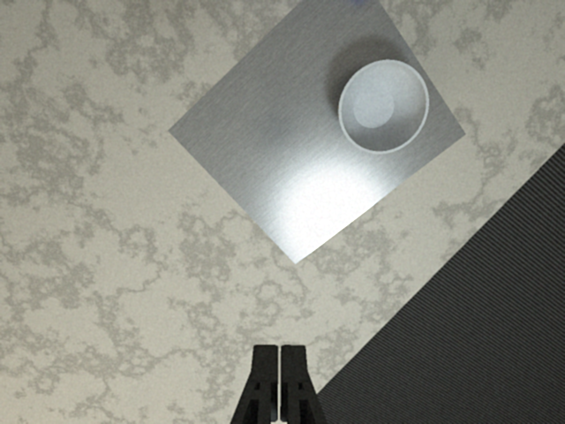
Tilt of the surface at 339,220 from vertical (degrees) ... 90°
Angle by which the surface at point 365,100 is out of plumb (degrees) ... 90°
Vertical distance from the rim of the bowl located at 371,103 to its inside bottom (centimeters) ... 4 centimeters
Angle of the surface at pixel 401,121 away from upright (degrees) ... 36°
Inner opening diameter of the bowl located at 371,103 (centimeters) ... 9 centimeters
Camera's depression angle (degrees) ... 70°
